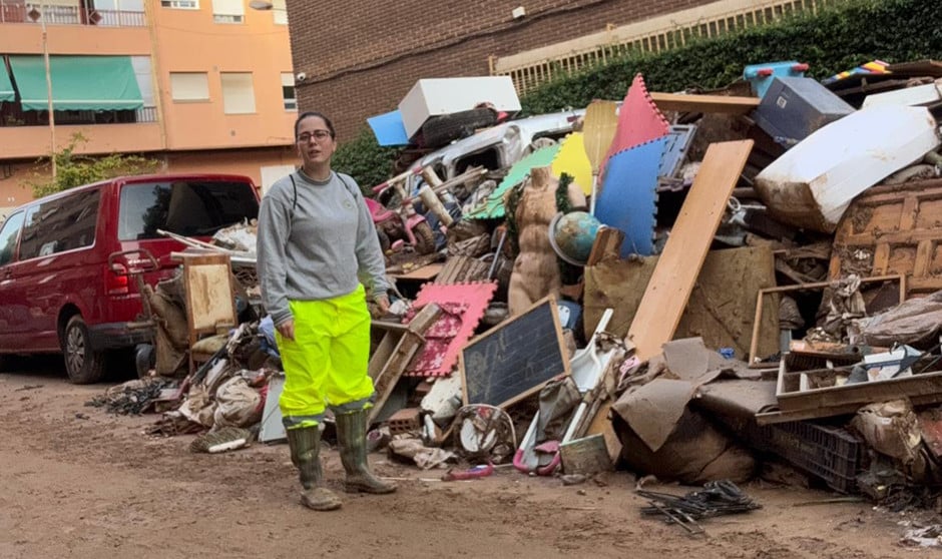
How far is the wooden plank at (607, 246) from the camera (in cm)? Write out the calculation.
Endpoints: (606, 225), (591, 266)
Actual size ≈ 30.0 cm
Apparent size = √((606 − 591)² + (266 − 225)²) = 44 px
Focal length ≈ 1070 px
Depth = focal length × actual size ÷ apparent size = 1070 × 30.0 ÷ 44 = 729.5 cm
